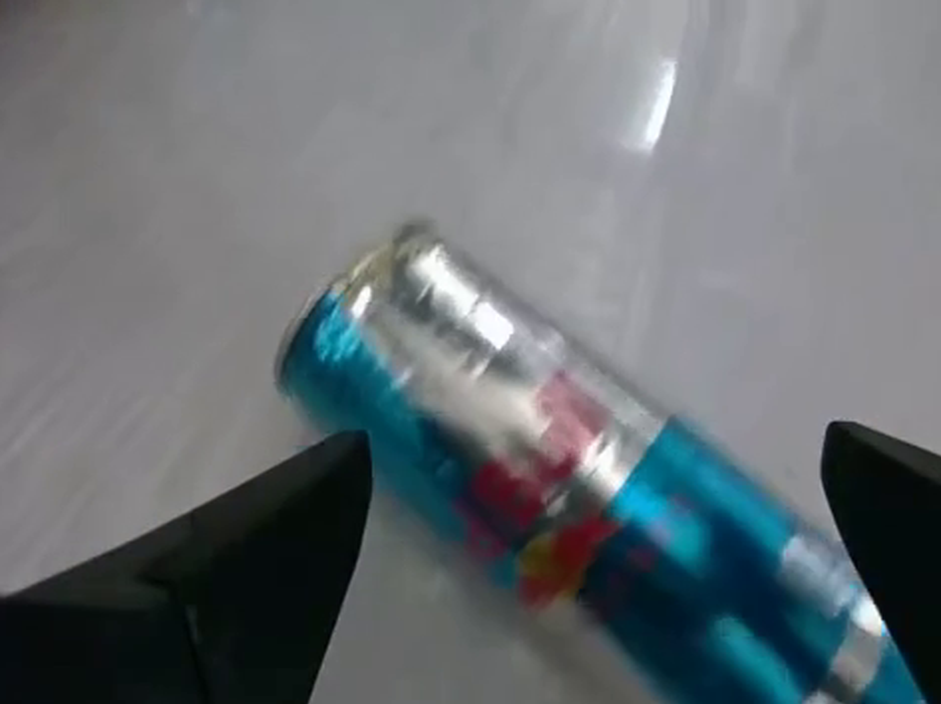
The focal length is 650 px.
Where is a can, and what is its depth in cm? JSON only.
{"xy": [571, 496], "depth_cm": 12.2}
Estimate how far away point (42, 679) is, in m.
0.042
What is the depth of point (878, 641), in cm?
11.2
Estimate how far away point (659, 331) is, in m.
0.198
